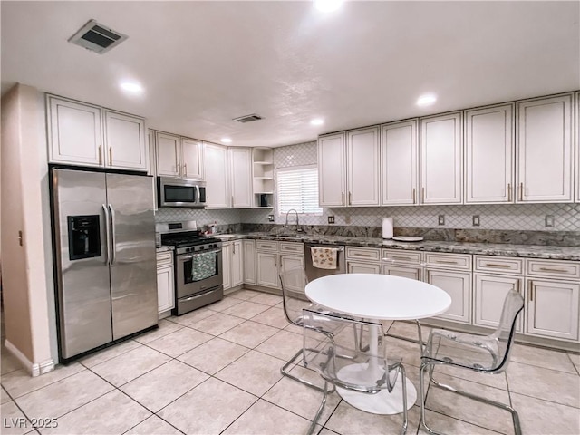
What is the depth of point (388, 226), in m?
3.844
